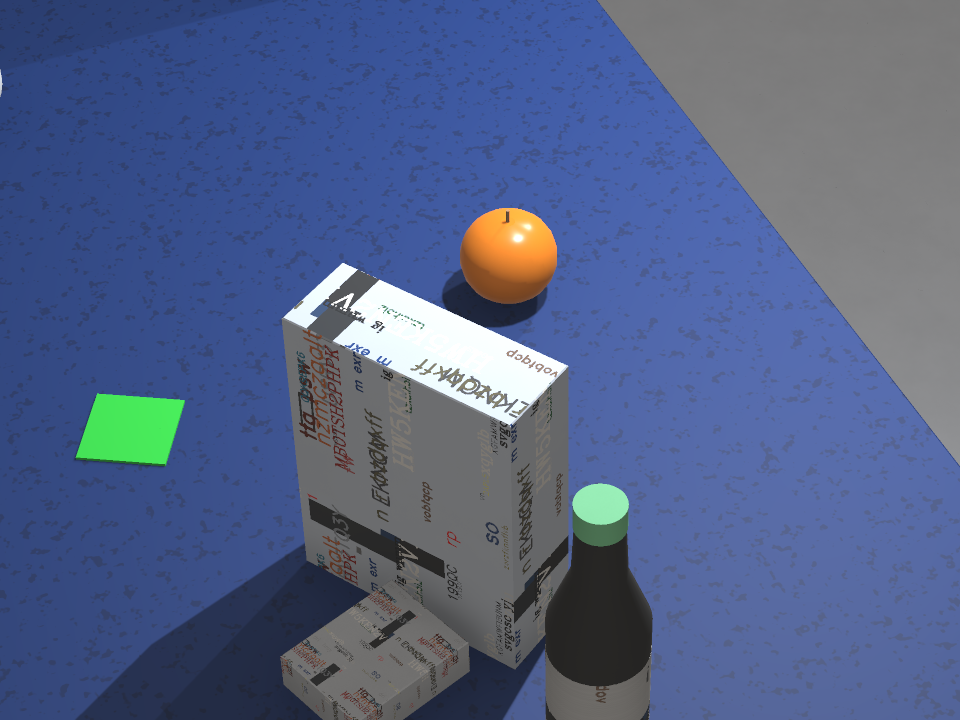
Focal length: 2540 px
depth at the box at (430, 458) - 1.48 m.
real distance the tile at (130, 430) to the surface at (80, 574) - 0.13 m.
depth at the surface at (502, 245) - 1.77 m.
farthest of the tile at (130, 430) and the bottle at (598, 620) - The tile.
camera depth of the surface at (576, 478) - 1.68 m.
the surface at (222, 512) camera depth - 1.67 m.
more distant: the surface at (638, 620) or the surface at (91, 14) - The surface at (91, 14).
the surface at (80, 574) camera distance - 1.63 m.
